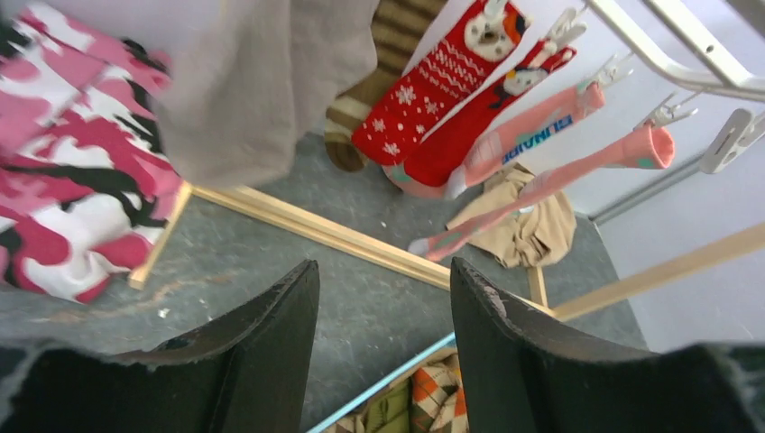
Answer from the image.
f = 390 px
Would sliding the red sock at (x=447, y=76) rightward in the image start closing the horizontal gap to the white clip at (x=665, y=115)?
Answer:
yes
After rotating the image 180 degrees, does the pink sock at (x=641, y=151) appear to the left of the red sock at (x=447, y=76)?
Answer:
yes
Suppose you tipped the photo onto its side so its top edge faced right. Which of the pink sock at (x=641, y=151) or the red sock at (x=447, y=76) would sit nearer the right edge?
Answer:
the red sock
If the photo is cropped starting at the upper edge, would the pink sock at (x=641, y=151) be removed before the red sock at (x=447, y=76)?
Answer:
no
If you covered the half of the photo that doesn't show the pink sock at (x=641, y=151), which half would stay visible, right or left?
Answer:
right
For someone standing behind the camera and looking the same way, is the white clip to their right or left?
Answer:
right
